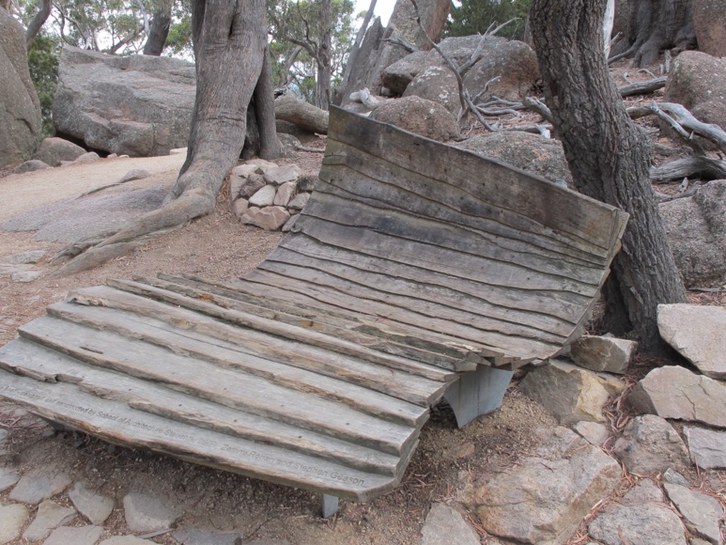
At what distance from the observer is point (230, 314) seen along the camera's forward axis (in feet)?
8.87

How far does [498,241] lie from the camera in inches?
123

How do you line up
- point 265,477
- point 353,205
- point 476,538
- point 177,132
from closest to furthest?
point 265,477 < point 476,538 < point 353,205 < point 177,132

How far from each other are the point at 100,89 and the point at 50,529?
11.3 meters

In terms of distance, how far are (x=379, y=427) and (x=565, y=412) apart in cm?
125

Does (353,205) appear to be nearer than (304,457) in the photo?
No

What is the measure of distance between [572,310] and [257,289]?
1.46m

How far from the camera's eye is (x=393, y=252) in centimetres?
343

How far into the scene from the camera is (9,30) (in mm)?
11238

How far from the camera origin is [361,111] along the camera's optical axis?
911cm

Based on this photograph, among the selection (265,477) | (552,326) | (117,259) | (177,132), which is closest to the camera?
(265,477)

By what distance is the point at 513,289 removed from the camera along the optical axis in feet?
9.83

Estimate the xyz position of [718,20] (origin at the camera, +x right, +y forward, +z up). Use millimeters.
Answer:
(4366, 8280, 3097)

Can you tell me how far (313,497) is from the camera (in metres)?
2.39

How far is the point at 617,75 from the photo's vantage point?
892 cm

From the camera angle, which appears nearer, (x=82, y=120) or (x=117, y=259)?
(x=117, y=259)

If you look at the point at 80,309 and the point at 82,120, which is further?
the point at 82,120

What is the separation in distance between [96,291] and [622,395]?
7.89 ft

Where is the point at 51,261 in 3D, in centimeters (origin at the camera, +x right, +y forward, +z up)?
(-249, 524, 9)

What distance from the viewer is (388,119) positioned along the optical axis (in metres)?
6.94

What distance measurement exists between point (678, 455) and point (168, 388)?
2.03 metres

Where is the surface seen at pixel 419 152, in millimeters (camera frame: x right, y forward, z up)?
(285, 3381, 608)

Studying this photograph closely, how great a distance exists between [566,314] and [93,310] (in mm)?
1970
